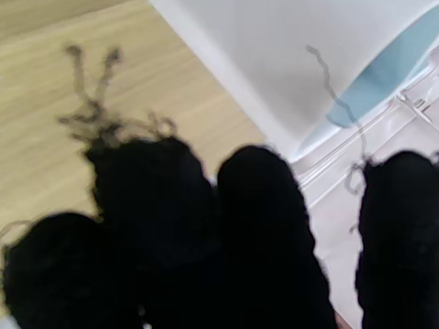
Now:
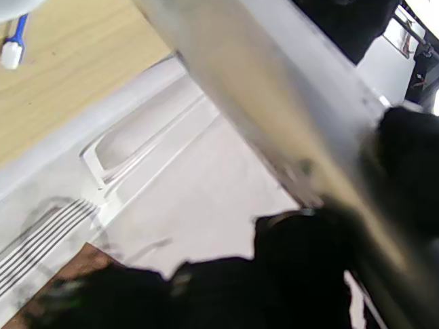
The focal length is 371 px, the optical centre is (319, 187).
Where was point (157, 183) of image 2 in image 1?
[330, 197]
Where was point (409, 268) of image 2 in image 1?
out of view
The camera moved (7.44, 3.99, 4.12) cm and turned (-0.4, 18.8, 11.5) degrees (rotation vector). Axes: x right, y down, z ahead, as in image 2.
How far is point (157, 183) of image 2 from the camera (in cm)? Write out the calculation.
Match in image 1: (330, 197)
Lens distortion: small
Without the rotation = (330, 197) rotated by (0.4, -18.8, -11.5) degrees = (207, 205)
Disparity in x = 207 − 157 = 50 px
Pixels from centre = 207 − 319 = -112 px
Depth = (focal length × move right − pixels from centre × move ahead) ÷ disparity = (371 × 7.44 − (-112) × 4.12) ÷ 50 = (2760.24 − (-461.44)) ÷ 50 = 3221.68 ÷ 50 = 64.4 cm
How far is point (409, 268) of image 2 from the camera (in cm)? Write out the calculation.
Match in image 1: out of view, so can't triangulate
Depth ≈ 8.8 cm
